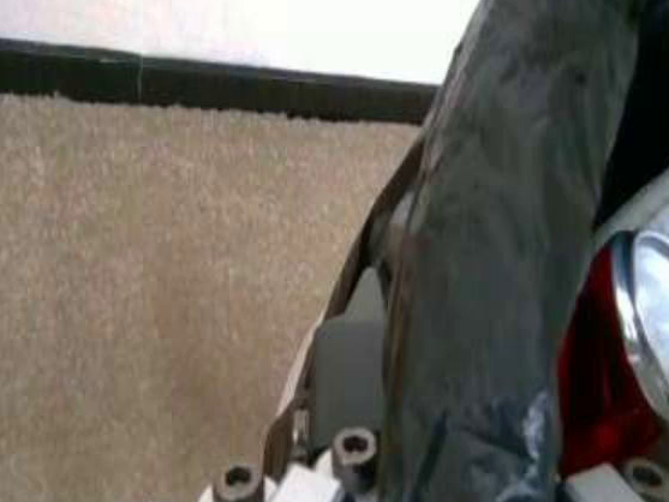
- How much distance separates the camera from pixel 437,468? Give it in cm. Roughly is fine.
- 8 centimetres.
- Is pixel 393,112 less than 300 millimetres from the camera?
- No.
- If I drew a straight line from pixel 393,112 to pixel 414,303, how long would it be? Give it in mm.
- 650 millimetres.
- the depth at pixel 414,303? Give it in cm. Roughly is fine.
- 8 centimetres.
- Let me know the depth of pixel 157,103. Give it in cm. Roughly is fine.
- 64 centimetres.
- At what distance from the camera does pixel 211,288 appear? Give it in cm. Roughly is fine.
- 59 centimetres.
